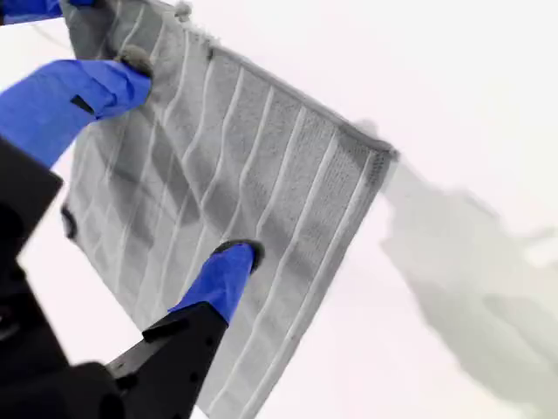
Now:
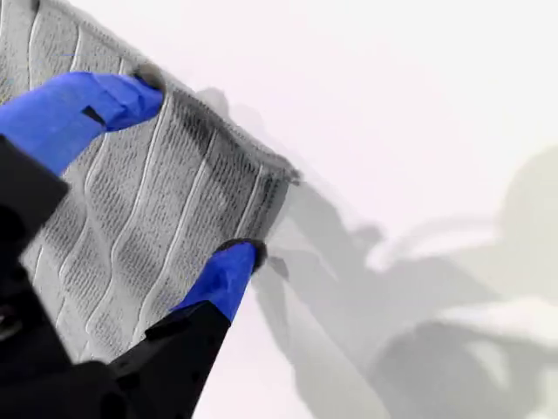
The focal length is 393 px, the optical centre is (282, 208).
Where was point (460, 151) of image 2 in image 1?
[544, 117]
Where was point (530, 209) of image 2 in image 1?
out of view
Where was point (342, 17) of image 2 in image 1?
[439, 24]
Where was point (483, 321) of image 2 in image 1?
out of view
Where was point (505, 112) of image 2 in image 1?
out of view
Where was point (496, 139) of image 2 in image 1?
out of view
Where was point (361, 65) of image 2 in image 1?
[456, 59]
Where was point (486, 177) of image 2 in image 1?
out of view
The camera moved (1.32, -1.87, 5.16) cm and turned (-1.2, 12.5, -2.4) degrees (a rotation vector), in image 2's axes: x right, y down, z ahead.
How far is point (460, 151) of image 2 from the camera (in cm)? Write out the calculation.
In image 1: (544, 117)
Lens distortion: small
Without the rotation = (544, 117) rotated by (1.2, -12.5, 2.4) degrees = (438, 127)
Disparity in y = 127 - 151 = -24 px
Pixels from centre = 127 - 208 = -81 px
Depth = (focal length · move down - pixels from centre · move ahead) / disparity = (393 · (-1.87) - (-81) · 5.16) / (-24) = (-734.91 - (-417.96)) / (-24) = -316.95 / (-24) = 13.2 cm
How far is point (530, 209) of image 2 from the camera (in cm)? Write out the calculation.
In image 1: out of view, so can't triangulate
Estimated depth ≈ 12.2 cm
